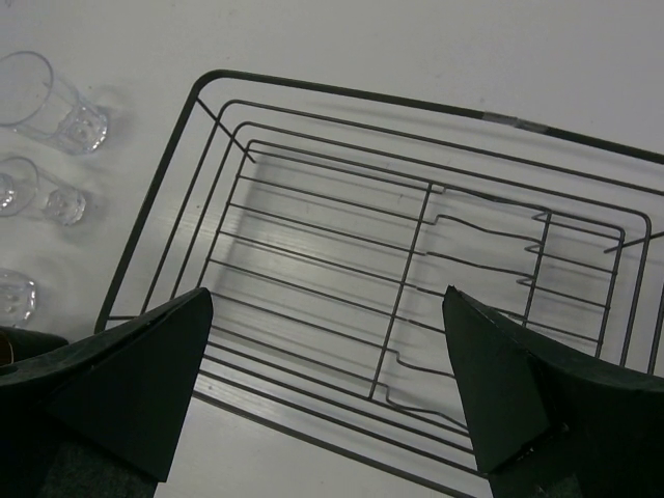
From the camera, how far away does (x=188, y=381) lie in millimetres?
129

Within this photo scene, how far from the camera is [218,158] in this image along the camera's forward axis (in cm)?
45.2

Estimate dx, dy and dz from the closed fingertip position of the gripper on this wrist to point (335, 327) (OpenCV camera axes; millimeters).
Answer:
(1, 58, 242)

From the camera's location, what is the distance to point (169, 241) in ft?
1.171

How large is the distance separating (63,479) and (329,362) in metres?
0.320

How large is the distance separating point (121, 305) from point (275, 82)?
0.939 ft

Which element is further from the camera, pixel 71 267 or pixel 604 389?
pixel 71 267

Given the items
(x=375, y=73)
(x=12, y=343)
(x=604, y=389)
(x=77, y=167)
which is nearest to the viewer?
(x=604, y=389)

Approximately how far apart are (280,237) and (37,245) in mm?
294

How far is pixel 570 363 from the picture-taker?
8.1 cm

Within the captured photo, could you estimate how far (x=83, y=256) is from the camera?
455 millimetres

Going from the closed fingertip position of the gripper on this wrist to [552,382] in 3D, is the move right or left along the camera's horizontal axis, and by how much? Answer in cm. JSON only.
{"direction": "right", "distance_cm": 4.4}

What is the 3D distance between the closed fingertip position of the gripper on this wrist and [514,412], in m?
0.076

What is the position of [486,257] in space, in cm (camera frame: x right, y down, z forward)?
(13.7, 1.0, 38.3)

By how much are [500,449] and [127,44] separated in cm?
59.4

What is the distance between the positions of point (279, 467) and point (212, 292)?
0.592 ft

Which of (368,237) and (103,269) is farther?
(103,269)

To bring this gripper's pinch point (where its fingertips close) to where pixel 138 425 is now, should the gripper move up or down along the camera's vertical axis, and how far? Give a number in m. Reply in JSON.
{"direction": "down", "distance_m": 0.025}

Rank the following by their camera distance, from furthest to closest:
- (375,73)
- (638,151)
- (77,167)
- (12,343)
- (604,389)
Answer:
(77,167) > (375,73) > (12,343) > (638,151) > (604,389)

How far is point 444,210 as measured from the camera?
0.399 meters

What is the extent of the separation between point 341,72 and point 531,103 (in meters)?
0.201

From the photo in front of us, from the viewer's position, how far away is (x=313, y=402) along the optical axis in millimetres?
381

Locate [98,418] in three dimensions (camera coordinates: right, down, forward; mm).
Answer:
(-49, 35, 82)

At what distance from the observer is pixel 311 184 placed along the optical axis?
0.427m

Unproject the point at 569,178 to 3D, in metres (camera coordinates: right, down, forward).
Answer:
(0.218, -0.065, 0.386)

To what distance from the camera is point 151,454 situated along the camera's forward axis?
0.345ft

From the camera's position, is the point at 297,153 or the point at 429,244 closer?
the point at 429,244
